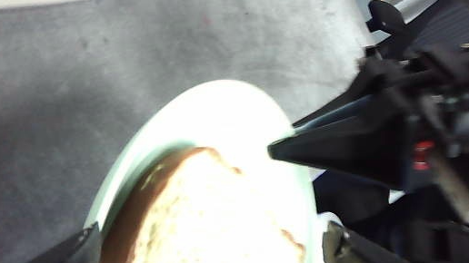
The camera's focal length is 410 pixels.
vertical aim offset for the plate at (225, 115), gripper frame (cm; count up as positive)	+1.6
left/right shift for the plate at (225, 115) (cm; use signs: + is right)	+0.7
the plate at (225, 115) approach depth from fingertips (cm)	8.7
